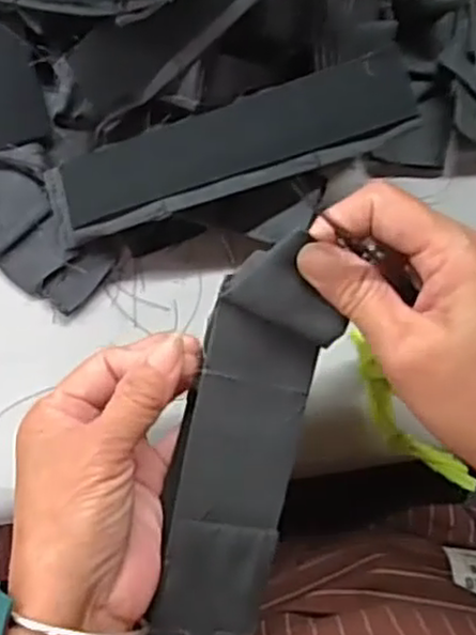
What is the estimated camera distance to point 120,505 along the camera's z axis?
0.285 m

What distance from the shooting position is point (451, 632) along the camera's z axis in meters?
0.335

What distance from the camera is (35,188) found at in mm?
406

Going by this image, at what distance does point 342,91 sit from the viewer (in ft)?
1.177

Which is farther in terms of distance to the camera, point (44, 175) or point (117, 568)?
point (44, 175)

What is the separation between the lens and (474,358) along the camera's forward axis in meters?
0.262

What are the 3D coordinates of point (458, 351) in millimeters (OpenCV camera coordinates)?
(75, 11, 263)

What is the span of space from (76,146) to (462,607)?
304 millimetres

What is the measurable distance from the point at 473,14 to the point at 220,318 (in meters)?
0.244

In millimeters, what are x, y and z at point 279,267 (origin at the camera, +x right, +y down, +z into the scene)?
(16, -20, 293)

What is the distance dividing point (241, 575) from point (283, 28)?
0.855ft

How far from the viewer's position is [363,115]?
14.12 inches

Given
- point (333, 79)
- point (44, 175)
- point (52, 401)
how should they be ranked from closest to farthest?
point (52, 401), point (333, 79), point (44, 175)

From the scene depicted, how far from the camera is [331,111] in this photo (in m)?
0.359

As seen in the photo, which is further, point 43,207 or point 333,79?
point 43,207

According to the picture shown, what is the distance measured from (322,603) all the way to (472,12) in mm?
324

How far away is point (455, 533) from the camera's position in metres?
0.458

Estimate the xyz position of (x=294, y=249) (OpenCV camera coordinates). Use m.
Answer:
(0.022, -0.027, 0.291)

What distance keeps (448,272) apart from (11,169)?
25.3 cm

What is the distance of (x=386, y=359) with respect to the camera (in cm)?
27.5

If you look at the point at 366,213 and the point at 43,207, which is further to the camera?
the point at 43,207

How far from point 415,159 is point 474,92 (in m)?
0.047

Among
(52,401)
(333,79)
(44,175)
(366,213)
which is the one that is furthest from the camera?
(44,175)
